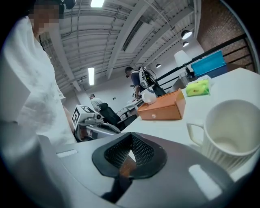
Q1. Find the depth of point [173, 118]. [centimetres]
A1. Point [173, 118] lies at roughly 21.7 centimetres from the camera.

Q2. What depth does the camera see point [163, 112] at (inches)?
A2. In this image, the depth of point [163, 112] is roughly 9.5 inches.

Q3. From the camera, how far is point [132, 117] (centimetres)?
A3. Looking through the camera, point [132, 117] is about 157.8 centimetres away.

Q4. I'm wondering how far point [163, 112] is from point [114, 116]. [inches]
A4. Measured point to point, point [114, 116] and point [163, 112] are 59.0 inches apart.

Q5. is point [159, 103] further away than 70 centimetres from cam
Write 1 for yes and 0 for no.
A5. 0

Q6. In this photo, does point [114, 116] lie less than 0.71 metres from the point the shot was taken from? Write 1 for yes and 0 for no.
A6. 0

